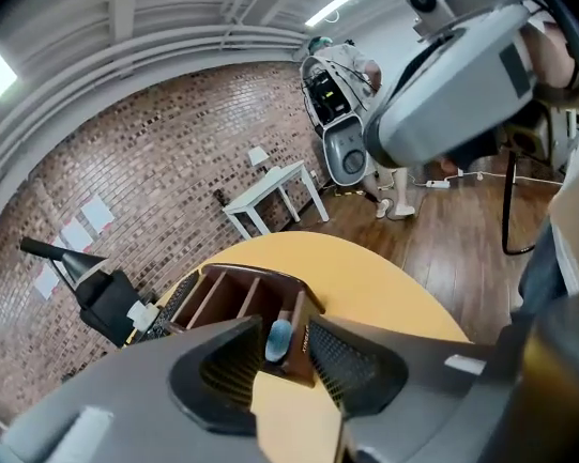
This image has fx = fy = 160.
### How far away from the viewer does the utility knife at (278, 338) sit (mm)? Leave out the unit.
129

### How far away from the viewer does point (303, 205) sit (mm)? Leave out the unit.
2473

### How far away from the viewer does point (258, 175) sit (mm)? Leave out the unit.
1947

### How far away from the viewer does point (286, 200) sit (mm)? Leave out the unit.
2158

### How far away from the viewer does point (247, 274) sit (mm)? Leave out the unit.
191

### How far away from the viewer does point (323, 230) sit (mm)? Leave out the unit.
1846

